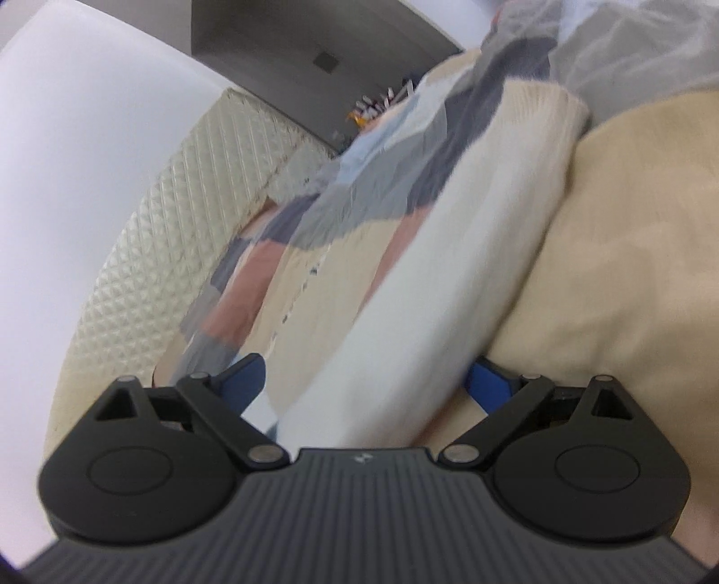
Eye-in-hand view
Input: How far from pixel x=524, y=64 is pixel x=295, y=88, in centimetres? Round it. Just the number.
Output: 113
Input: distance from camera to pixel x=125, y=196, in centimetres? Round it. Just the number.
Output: 93
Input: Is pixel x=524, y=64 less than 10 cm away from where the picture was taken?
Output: No
